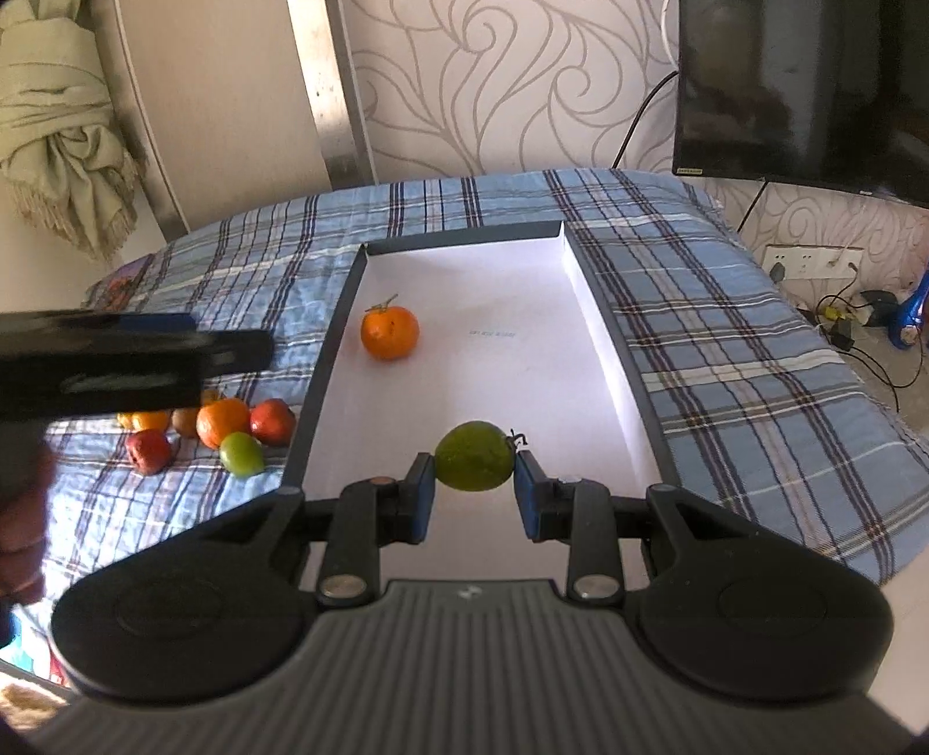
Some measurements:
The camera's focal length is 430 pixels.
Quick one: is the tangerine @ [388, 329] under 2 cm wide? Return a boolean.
False
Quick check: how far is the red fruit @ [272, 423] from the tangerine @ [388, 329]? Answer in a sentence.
The Euclidean distance from the red fruit @ [272, 423] to the tangerine @ [388, 329] measures 9.4 cm.
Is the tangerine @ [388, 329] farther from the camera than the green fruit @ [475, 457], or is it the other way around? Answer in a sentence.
Depth comparison of the tangerine @ [388, 329] and the green fruit @ [475, 457]: the farther is the tangerine.
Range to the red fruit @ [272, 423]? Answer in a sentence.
The camera sees the red fruit @ [272, 423] at a depth of 23.7 cm.
